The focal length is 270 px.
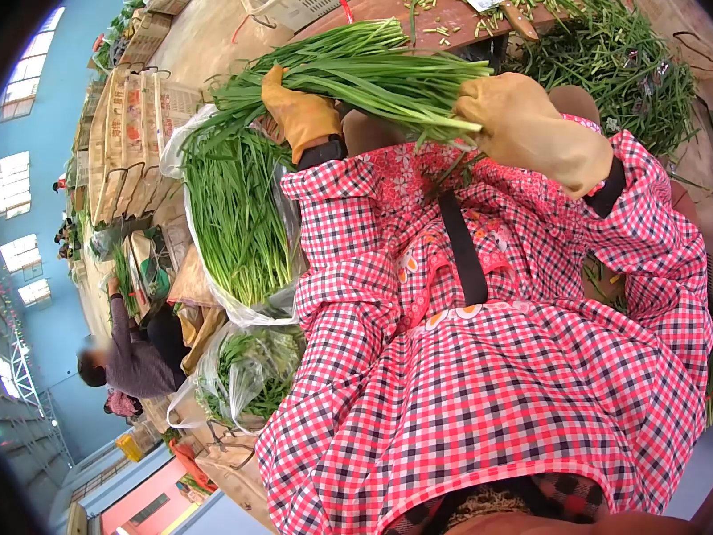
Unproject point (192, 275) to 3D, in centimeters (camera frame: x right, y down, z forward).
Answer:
(-69.2, 3.0, 100.6)

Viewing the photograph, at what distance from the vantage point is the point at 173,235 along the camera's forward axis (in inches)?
48.32

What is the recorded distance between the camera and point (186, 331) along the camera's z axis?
42.80 inches

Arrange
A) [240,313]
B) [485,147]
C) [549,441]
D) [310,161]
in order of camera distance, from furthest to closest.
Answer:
[240,313] → [310,161] → [485,147] → [549,441]

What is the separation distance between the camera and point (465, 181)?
0.483 meters

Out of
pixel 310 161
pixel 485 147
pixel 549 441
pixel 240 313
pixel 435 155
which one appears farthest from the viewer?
pixel 240 313

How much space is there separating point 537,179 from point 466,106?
0.199 m

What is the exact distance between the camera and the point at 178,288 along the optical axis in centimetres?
112.3

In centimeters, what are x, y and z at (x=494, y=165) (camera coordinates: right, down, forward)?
(22.6, -17.3, 39.2)

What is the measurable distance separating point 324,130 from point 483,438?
0.303 metres

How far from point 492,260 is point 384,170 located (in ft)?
0.678

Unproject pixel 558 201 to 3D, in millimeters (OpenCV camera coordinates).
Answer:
(289, -99, 307)

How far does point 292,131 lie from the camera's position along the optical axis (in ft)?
0.889

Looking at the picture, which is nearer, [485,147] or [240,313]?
[485,147]

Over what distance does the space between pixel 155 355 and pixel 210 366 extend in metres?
0.790

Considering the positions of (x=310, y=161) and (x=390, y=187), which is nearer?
(x=310, y=161)

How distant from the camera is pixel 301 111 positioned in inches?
10.37

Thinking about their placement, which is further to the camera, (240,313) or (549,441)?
(240,313)

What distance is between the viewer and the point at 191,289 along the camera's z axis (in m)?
1.006

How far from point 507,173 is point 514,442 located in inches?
14.66

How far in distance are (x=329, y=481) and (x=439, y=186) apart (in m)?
0.484

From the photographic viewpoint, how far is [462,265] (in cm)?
33.0

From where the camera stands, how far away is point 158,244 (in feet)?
3.841
